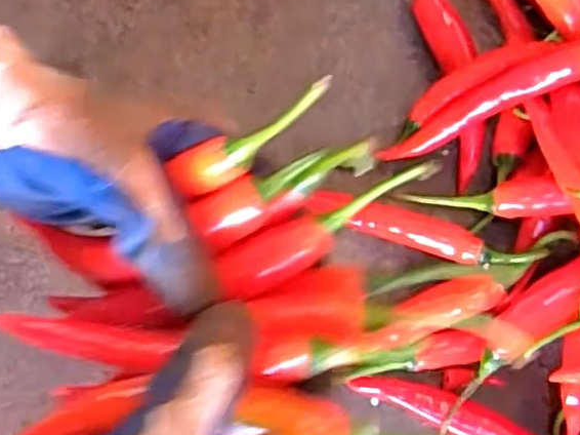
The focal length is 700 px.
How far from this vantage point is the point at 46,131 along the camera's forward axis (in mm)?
250

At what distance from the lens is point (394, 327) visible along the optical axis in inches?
9.80

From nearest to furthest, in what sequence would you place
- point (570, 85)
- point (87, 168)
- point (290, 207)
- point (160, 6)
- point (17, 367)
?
point (87, 168) → point (290, 207) → point (570, 85) → point (17, 367) → point (160, 6)

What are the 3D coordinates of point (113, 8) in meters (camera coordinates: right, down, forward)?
(-0.106, -0.125, 0.412)

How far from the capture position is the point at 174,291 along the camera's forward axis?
0.816 feet

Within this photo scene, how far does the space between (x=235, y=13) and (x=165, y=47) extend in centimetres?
4.7

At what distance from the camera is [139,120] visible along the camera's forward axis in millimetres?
257

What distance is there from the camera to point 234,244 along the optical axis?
26.7 cm

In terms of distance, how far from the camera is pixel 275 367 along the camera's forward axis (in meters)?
0.246

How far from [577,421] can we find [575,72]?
6.57 inches

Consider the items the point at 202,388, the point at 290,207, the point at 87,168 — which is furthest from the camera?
the point at 290,207

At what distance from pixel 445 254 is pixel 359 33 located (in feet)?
0.469

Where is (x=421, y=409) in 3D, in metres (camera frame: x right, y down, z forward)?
(0.065, 0.094, 0.352)

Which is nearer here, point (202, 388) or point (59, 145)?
point (202, 388)

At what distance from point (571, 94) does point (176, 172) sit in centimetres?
19.7

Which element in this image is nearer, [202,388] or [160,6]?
[202,388]

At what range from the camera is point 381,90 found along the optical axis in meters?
0.397

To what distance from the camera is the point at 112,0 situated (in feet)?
1.356

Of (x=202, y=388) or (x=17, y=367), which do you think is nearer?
(x=202, y=388)

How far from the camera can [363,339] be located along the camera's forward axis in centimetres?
24.6

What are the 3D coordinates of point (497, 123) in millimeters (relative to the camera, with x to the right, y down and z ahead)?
(112, -51, 376)

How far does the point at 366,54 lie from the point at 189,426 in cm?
25.7

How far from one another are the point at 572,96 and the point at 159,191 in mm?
208
